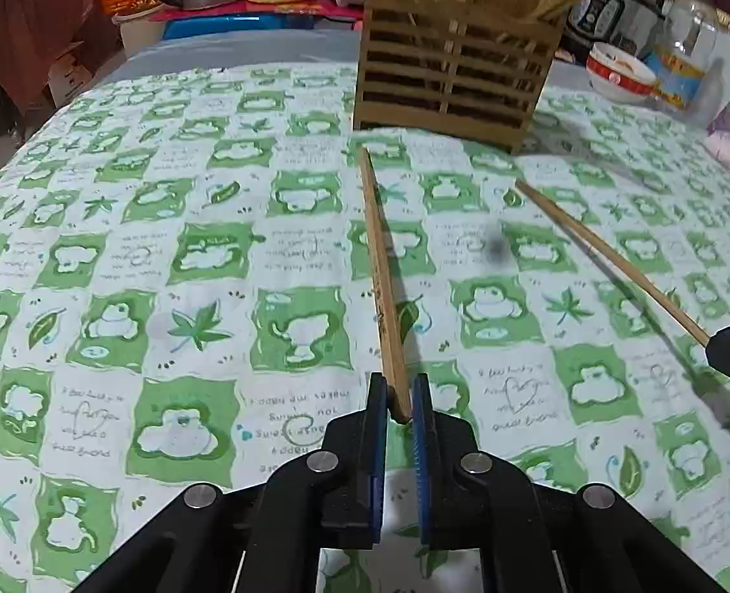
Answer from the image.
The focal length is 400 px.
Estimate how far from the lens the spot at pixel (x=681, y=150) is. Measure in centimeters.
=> ~38.5 centimeters
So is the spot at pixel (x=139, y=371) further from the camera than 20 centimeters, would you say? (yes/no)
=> no
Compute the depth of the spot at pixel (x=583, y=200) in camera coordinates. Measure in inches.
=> ~10.4 inches
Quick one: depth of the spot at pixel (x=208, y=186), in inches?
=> ~8.9 inches
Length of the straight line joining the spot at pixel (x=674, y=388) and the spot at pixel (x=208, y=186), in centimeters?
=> ~29.9 centimeters
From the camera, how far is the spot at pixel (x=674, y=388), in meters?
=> ~0.164 meters
